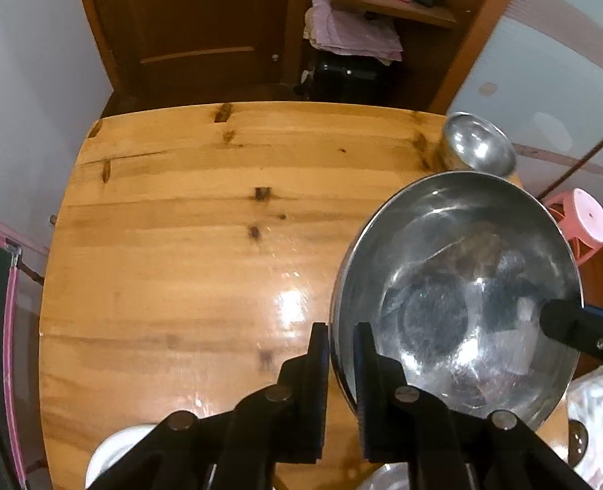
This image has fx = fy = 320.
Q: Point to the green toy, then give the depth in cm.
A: No green toy visible.
Q: What distance separates the wooden table at (174,265) from pixel (190,406)? (in cm) A rough figure will do. Leave out the unit.
A: 15
Q: What distance is pixel (377,191) from the camera at? (in cm) A rough figure will do. Leave out the unit.
A: 37
